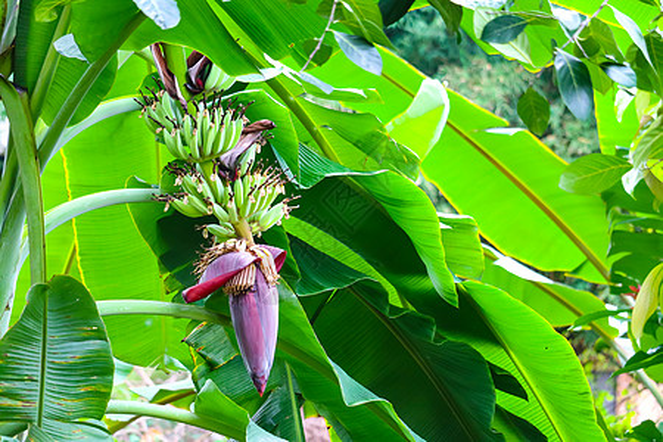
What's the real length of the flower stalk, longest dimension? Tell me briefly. Maybe 79 cm.
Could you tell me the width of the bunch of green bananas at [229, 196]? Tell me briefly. roughly 27 cm
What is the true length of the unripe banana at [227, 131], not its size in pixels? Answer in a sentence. It's about 9 cm long.
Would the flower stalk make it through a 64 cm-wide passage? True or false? True
